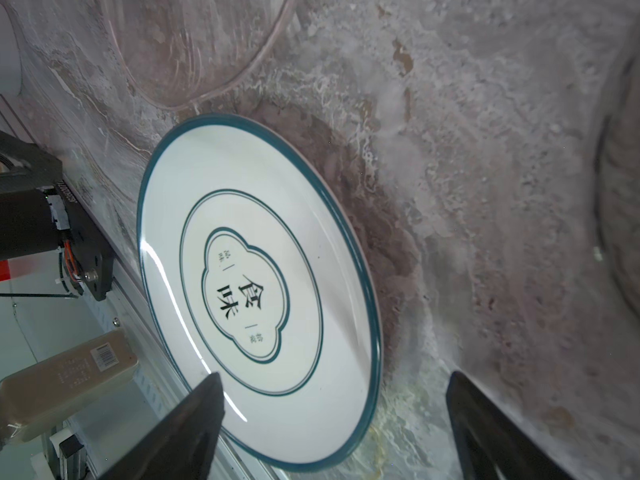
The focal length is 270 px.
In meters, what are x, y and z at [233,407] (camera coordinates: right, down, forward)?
(-0.056, 0.100, 0.177)

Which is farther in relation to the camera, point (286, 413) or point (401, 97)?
point (286, 413)

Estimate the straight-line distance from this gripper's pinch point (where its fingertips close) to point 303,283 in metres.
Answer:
0.047

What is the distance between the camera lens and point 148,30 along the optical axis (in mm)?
167

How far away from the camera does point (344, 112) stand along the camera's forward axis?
108 millimetres

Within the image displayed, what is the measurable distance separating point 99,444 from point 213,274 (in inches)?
19.95

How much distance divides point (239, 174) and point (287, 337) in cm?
8.2

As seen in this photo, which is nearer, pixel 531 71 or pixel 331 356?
pixel 531 71

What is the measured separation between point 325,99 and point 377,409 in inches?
5.34

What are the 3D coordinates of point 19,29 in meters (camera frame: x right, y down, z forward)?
(-0.306, -0.200, 0.284)

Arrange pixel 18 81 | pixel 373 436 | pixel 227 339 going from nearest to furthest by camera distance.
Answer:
pixel 373 436, pixel 227 339, pixel 18 81

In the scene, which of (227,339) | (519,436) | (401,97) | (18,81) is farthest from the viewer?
(18,81)

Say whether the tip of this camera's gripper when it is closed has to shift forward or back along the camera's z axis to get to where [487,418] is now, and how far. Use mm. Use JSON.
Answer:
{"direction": "back", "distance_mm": 25}

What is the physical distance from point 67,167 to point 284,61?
0.302 m

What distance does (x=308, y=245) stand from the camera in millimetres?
121

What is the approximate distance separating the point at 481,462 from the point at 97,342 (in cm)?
31.6

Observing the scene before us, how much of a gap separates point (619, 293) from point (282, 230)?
0.390ft

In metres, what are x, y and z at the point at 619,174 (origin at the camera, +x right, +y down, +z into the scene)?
(0.080, -0.016, 0.068)

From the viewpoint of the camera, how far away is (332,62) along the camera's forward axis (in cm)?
10.6

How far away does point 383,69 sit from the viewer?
0.096 m

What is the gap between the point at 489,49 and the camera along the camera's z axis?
0.078 meters

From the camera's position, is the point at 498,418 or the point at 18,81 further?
the point at 18,81

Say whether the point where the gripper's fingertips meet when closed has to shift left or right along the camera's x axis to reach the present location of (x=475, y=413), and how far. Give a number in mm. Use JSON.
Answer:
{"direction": "right", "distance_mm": 40}

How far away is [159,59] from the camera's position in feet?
0.548

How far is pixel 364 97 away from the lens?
0.335ft

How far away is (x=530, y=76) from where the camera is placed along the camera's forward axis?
0.243ft

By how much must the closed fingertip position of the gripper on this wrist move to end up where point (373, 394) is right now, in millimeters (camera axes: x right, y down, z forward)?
(17, 8, 12)
